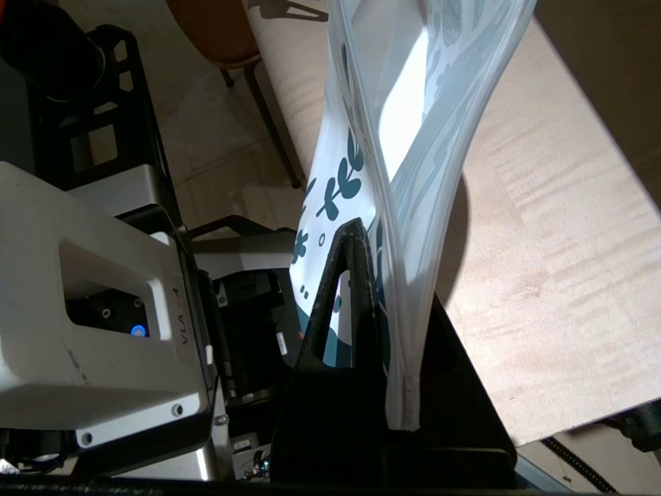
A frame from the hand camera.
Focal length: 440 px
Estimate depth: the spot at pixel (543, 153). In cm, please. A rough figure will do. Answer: Around 32 cm
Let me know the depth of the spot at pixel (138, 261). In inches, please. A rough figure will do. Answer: Around 16 in
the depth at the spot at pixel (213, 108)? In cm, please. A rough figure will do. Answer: Around 141 cm
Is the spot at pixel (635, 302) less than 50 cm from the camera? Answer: Yes
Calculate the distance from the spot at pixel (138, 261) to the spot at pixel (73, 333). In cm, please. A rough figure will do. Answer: Around 13 cm
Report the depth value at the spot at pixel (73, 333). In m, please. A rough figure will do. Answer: Around 0.28 m
